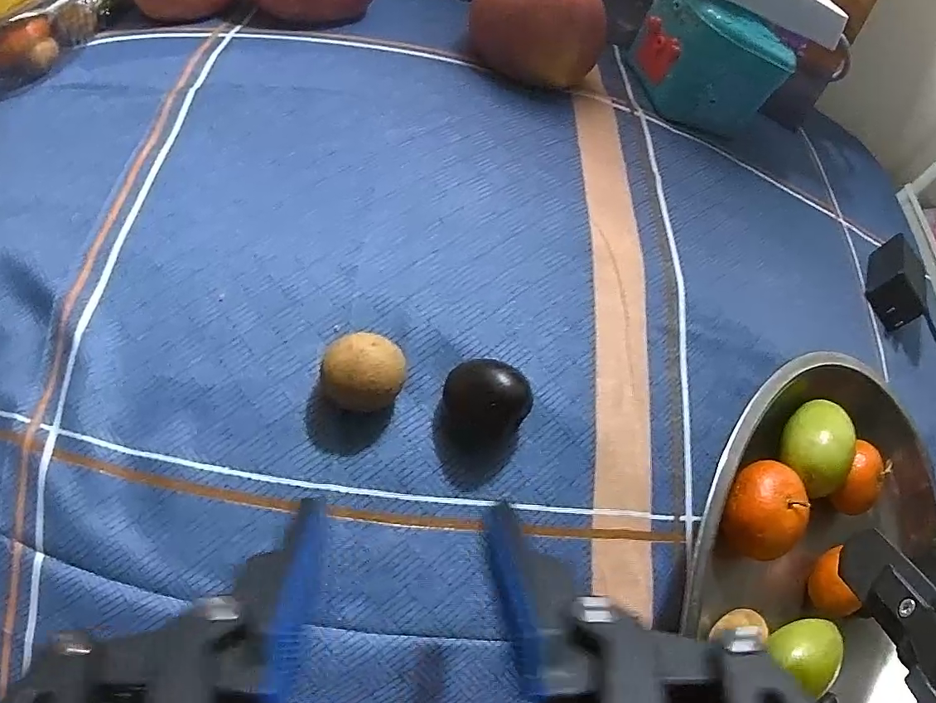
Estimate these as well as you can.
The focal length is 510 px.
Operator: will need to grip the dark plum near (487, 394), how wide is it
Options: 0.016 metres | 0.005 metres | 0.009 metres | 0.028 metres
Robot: 0.028 metres
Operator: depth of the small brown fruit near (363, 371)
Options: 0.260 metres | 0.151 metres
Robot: 0.151 metres
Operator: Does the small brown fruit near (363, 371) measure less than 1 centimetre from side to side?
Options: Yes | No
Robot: No
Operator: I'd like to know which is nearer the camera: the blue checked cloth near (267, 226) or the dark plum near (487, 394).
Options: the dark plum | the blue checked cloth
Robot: the dark plum
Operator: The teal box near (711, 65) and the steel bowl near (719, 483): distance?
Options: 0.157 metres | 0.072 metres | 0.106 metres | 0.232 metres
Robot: 0.232 metres
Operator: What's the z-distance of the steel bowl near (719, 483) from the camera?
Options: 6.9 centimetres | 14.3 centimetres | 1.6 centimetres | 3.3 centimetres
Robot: 14.3 centimetres
